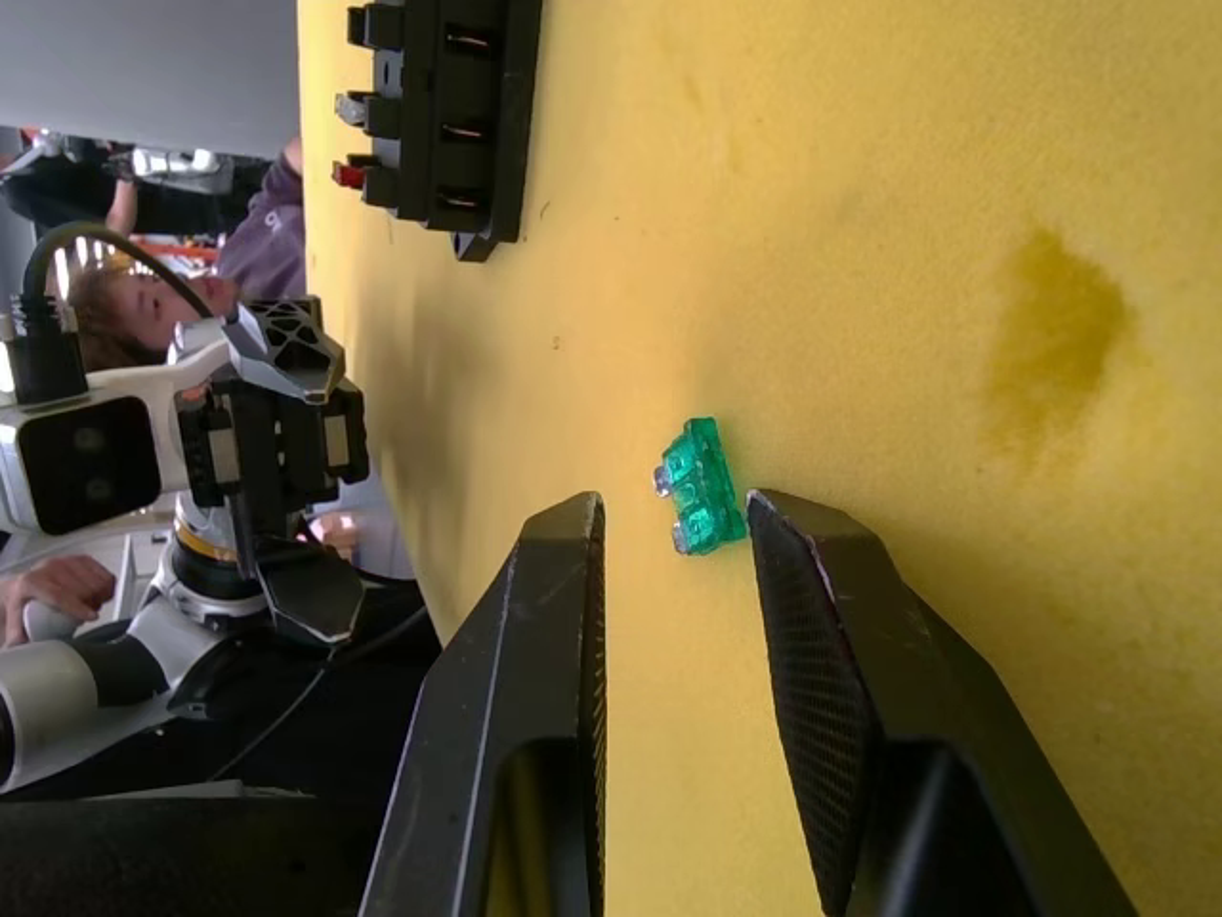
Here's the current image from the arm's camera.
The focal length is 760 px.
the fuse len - 1.8 cm
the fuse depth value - 10.9 cm
